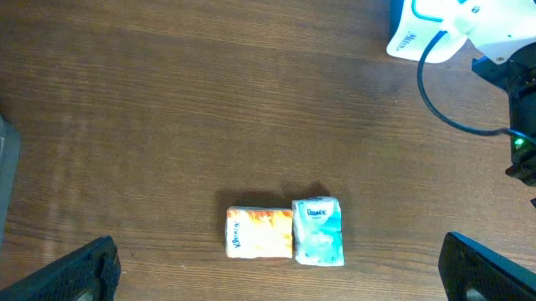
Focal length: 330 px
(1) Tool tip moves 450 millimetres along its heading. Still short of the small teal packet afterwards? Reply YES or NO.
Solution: NO
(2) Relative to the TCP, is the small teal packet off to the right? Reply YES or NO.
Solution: YES
